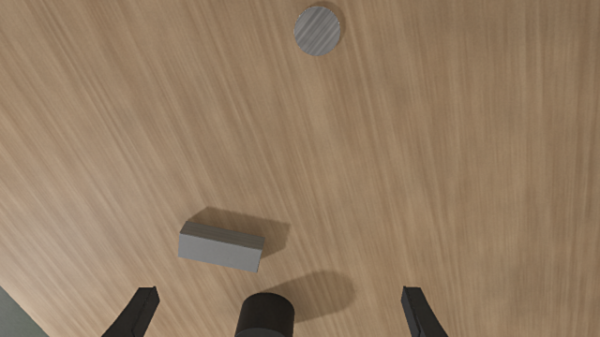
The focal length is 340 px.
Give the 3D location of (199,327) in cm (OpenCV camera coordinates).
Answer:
(-8.4, 13.2, 28.0)

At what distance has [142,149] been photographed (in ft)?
0.675

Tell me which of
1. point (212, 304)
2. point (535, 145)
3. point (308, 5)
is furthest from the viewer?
point (212, 304)

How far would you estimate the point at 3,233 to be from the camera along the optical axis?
0.243 meters

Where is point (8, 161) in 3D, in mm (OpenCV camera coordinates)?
(-185, -4, 215)

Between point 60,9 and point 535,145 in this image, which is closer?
point 60,9

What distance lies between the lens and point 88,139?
0.671 ft

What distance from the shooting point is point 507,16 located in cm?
16.3

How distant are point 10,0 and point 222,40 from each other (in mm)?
108

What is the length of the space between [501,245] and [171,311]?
25.2 centimetres

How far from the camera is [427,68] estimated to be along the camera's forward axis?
0.176 m

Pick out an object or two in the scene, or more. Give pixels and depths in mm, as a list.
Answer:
- cylinder [265,316]: 238 mm
- block [220,246]: 221 mm
- coin [317,31]: 168 mm

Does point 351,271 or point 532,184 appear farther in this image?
point 351,271

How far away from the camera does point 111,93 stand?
0.190 m

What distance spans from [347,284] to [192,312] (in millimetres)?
127

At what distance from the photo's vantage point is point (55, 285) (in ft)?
0.872

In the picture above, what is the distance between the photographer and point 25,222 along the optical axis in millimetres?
237

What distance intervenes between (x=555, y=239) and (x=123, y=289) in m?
0.313
